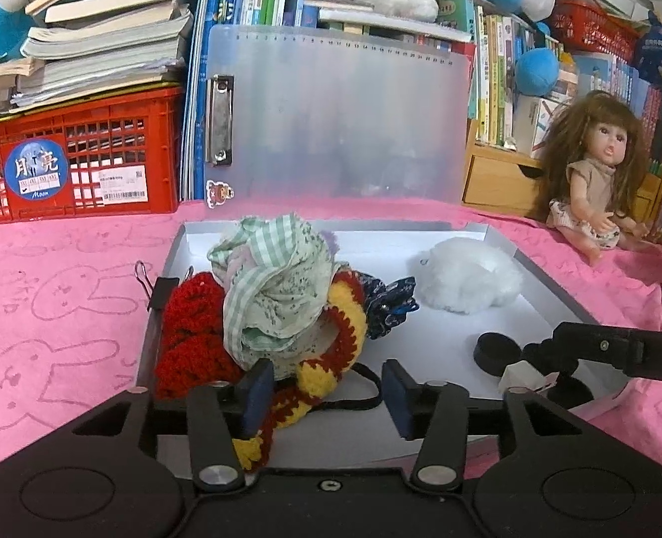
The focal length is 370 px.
Input: Work out how far the red crate near 62,167 is from the camera's viewpoint. Tell me briefly.
Output: 34.8 cm, roughly.
Input: What's the z-distance of the red crochet scrunchie near 187,337 from the camera? Tell me briefly.
Output: That's 17.1 cm.
Input: What's the camera's distance to the translucent clipboard near 332,122? Tell me briefly.
Output: Close to 40.7 cm.
Input: Straight-line distance, the point at 61,47 to the red crate near 62,167? Tell me briefly.
Output: I get 14.7 cm.
Input: Tell me the distance from the camera to the yellow-and-red crochet scrunchie near 327,377. Tell me briefly.
Output: It's roughly 17.6 cm from the lens.
Input: how far away is the black binder clip near 155,292 from the camera in this shot
Tell me briefly.
Output: About 20.7 cm from the camera.
Input: Need the closer of the shallow white tray near 462,332 and the point at 493,358 to the camera. Tell me briefly.
Output: The point at 493,358, it seems.
Input: What distance is the point at 61,47 from the camera at? Tell me briefly.
Output: Depth: 26.9 cm.
